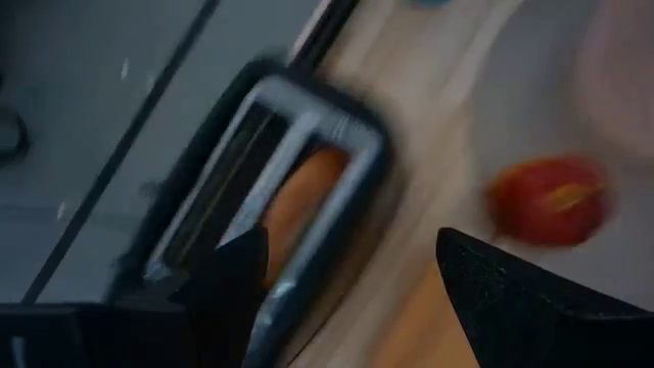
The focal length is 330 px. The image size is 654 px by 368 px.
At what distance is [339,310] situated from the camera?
32.5cm

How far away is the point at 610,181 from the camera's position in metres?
0.285

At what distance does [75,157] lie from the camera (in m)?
1.425

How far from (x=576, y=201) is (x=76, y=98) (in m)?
1.849

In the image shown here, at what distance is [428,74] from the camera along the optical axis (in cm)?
34.0

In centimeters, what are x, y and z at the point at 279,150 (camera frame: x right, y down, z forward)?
(-2.9, -2.1, 19.5)

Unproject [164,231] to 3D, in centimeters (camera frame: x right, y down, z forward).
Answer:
(-10.2, 2.8, 20.4)

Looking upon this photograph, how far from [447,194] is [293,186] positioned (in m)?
0.186

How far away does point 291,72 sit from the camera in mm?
199

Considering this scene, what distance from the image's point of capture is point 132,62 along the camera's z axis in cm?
142.0

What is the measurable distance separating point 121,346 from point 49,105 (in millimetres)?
1965

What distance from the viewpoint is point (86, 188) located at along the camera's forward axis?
138.6 centimetres

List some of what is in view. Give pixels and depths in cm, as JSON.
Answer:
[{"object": "bagel", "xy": [301, 199], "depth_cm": 18.4}]

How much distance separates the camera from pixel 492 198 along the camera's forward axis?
10.80 inches

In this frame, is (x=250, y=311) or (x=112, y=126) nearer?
(x=250, y=311)

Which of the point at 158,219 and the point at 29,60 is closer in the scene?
the point at 158,219

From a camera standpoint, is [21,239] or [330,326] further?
[21,239]

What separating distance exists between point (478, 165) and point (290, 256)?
219 mm
